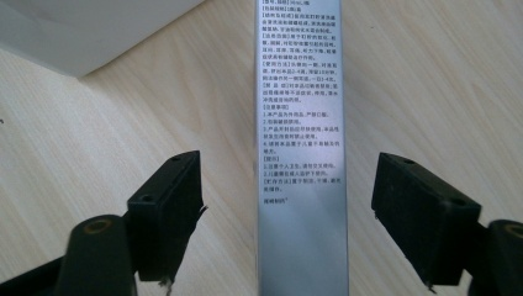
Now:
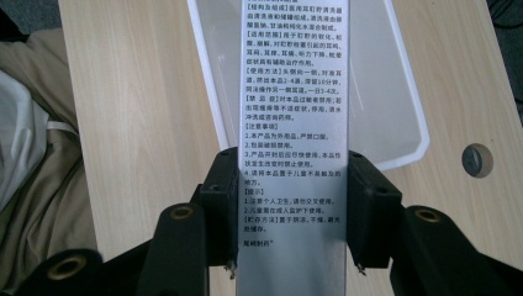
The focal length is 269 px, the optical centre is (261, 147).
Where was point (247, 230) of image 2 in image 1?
moved
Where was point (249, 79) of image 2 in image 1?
moved
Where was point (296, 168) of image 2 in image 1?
moved
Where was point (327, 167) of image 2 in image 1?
moved
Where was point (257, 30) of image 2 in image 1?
moved
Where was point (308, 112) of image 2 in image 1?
moved
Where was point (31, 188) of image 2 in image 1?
out of view
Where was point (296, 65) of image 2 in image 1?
moved
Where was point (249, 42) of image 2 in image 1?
moved
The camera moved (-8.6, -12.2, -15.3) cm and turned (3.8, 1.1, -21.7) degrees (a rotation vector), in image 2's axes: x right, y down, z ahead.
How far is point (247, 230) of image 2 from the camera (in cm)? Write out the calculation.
In image 1: it moved, so can't triangulate
Depth ≈ 8.5 cm
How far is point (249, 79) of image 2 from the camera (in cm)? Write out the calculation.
In image 1: it moved, so can't triangulate
Depth ≈ 8.6 cm
